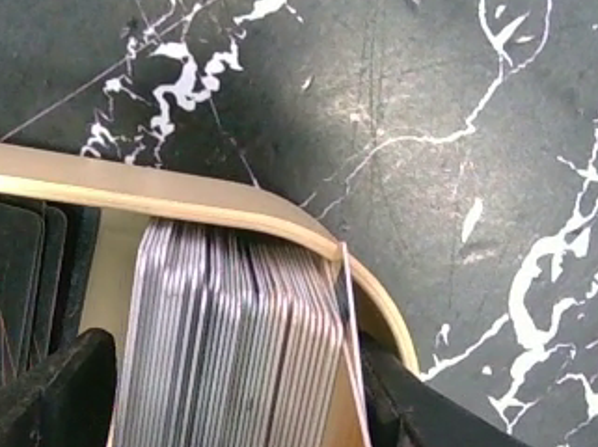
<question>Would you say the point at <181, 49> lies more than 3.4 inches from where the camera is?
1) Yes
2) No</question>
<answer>1</answer>
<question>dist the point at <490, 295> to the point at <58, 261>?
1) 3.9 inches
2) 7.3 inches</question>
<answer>1</answer>
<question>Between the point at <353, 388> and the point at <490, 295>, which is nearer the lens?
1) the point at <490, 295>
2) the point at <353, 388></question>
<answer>2</answer>
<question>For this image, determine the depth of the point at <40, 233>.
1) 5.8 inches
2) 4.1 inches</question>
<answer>1</answer>
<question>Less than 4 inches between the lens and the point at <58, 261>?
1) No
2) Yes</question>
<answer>1</answer>
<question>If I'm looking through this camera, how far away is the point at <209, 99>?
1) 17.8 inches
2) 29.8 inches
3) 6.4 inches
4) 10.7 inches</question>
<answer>3</answer>
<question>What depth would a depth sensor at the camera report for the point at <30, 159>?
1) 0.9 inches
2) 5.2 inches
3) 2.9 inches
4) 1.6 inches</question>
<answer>2</answer>
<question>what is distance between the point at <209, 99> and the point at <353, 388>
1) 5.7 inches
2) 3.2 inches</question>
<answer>2</answer>
